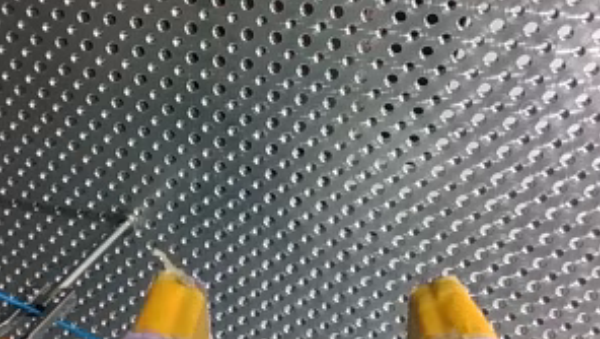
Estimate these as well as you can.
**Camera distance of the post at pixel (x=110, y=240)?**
~466 mm.

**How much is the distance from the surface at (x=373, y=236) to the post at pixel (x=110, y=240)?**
~202 mm.

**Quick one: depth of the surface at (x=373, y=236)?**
~462 mm.

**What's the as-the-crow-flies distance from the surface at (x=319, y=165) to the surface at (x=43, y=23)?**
~223 mm.

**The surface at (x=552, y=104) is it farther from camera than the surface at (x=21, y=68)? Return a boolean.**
False

